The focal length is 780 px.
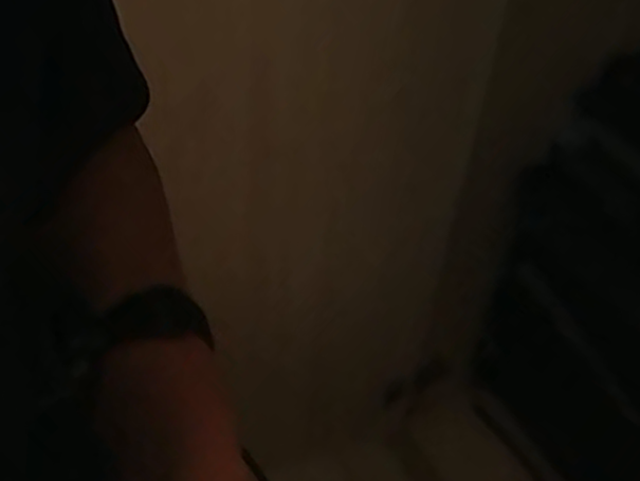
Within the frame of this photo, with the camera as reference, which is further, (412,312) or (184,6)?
(412,312)

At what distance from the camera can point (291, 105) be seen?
65.6cm

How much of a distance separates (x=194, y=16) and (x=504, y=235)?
45.9 centimetres

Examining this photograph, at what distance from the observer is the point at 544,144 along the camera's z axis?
84.5 centimetres

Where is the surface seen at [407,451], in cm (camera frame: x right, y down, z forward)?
(11.8, 28.4, 103.1)

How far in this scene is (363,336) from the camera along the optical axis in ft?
2.854

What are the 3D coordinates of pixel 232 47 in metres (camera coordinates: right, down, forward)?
(-0.067, -0.146, 0.606)

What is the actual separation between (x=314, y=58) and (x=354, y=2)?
53mm

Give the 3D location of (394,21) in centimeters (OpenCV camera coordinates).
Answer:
(5.9, -17.3, 63.6)

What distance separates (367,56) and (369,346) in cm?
36.2

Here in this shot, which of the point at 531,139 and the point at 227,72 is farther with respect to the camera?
the point at 531,139

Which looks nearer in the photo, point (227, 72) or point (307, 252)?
point (227, 72)

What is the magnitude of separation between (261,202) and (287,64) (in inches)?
5.20

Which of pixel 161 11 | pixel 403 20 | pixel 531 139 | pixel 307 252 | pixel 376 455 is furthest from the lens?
pixel 376 455

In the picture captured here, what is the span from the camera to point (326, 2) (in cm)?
60.7

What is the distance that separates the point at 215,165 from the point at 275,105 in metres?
0.072

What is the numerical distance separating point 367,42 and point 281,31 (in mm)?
73

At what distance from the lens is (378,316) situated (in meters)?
0.867

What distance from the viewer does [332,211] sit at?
73.4 centimetres

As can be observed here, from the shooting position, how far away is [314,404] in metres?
0.869

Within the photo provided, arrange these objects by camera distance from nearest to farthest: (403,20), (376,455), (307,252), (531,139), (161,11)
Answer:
(161,11), (403,20), (307,252), (531,139), (376,455)

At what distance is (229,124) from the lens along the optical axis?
64.9 centimetres

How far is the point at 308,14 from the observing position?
0.608m
